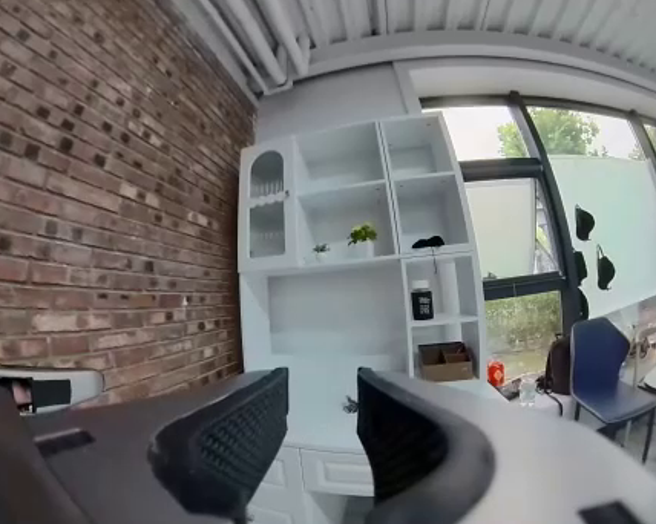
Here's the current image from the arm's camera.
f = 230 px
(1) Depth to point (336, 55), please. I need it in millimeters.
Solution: 1277 millimeters
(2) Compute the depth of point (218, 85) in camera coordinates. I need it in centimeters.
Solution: 102.4 centimeters
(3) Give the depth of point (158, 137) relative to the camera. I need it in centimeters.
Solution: 68.5 centimeters
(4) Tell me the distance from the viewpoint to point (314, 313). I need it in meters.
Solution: 1.225 meters
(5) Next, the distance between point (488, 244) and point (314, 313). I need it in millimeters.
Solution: 1283 millimeters
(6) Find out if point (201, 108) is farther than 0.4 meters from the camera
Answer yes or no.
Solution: Yes
